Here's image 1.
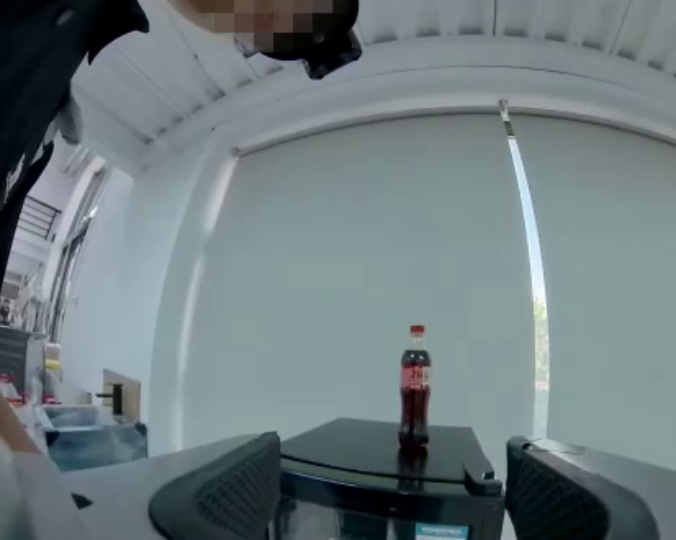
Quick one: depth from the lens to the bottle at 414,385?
roughly 40.2 centimeters
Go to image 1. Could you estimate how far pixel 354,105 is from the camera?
roughly 132.5 centimeters
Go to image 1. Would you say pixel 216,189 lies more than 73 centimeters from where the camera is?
yes
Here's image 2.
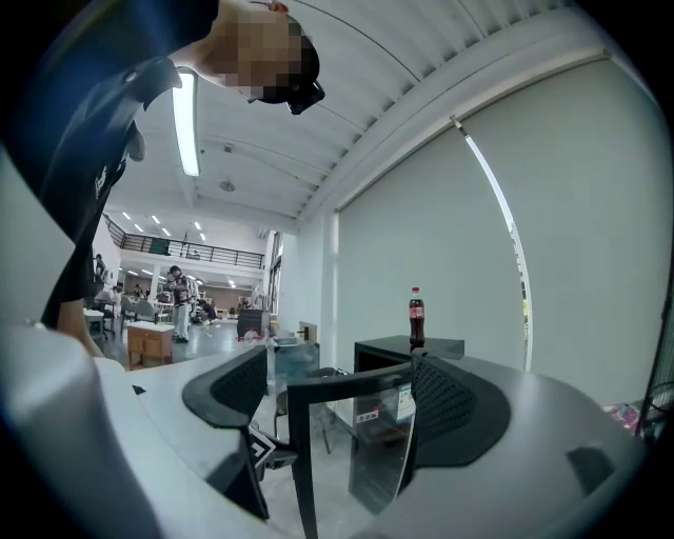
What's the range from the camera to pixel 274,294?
roughly 511.2 centimeters
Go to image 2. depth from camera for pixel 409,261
roughly 113.0 centimeters
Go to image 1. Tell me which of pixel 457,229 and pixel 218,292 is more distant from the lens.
pixel 218,292
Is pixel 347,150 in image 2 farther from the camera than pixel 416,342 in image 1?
yes
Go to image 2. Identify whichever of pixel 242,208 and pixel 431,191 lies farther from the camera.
pixel 242,208
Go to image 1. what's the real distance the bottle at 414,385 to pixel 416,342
roughly 8.5 centimeters
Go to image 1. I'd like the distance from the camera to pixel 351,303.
roughly 99.3 centimeters
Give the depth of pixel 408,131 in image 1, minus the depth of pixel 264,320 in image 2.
-151.9 centimeters
